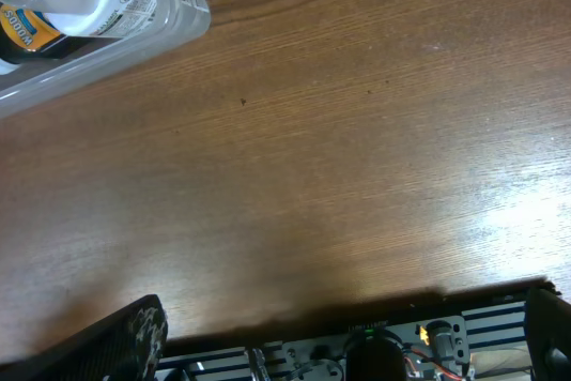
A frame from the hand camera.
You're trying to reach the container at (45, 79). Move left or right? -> Left.
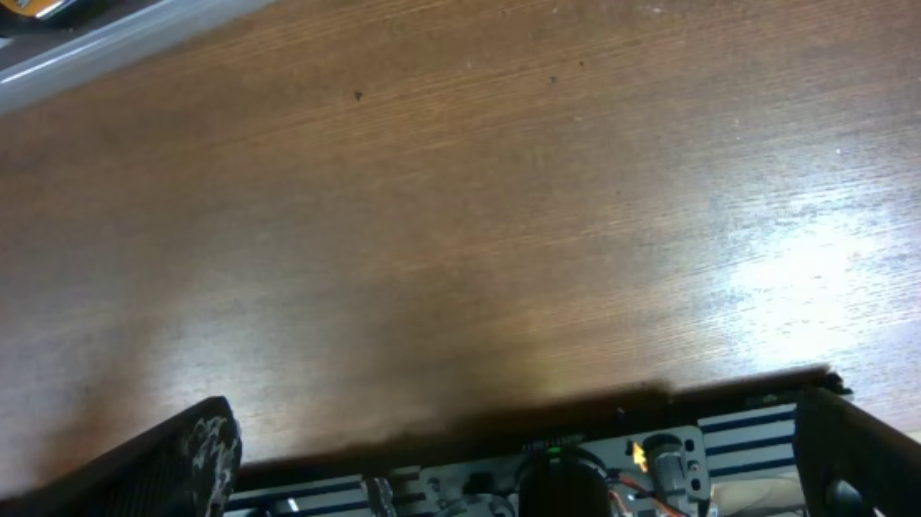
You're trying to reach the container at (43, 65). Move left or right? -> Left.
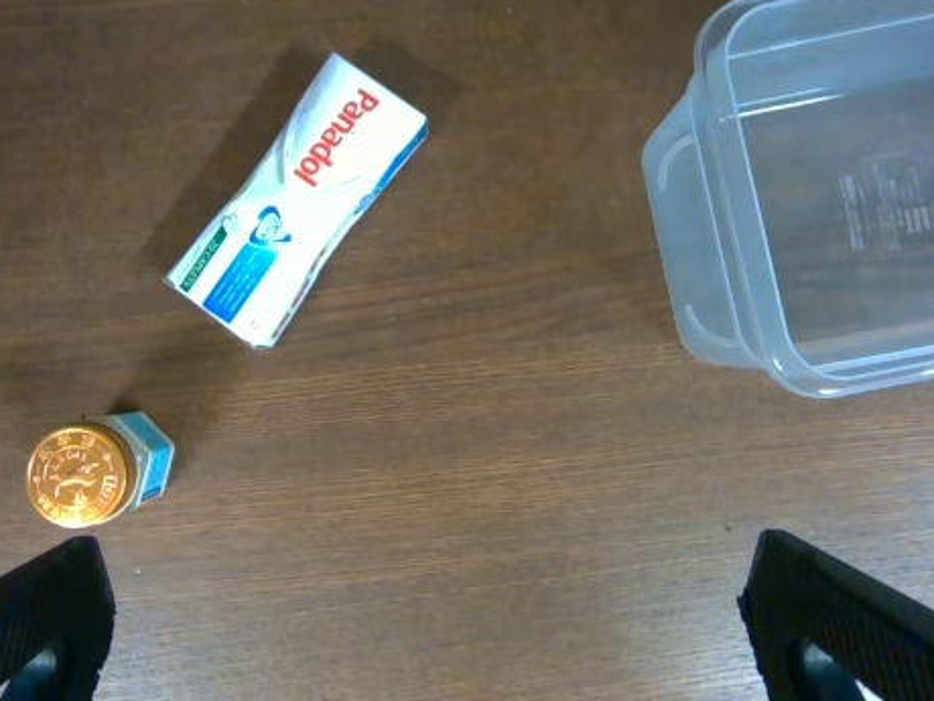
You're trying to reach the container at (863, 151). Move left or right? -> Right.
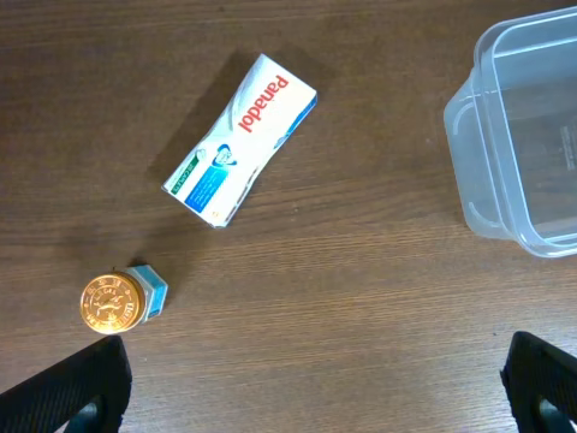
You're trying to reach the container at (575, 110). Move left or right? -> Right.
